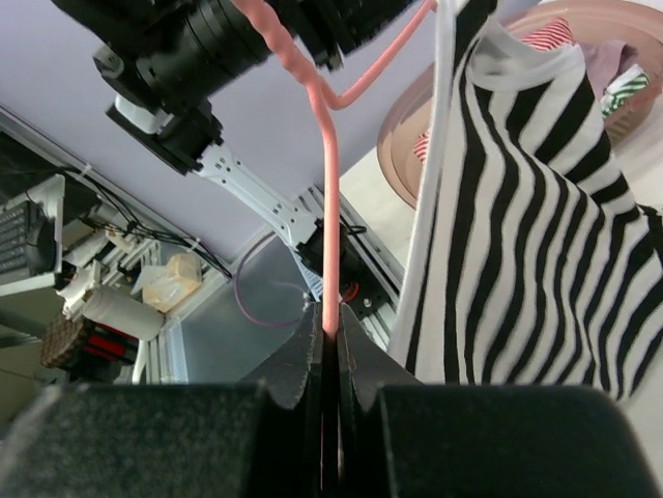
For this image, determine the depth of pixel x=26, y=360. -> 235.3 centimetres
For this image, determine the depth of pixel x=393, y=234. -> 75.2 centimetres
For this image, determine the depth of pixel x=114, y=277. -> 131.1 centimetres
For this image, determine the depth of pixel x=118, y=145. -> 75.6 centimetres
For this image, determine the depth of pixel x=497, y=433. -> 3.1 centimetres
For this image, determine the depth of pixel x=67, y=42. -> 63.9 centimetres
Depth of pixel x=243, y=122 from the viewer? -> 82.7 centimetres
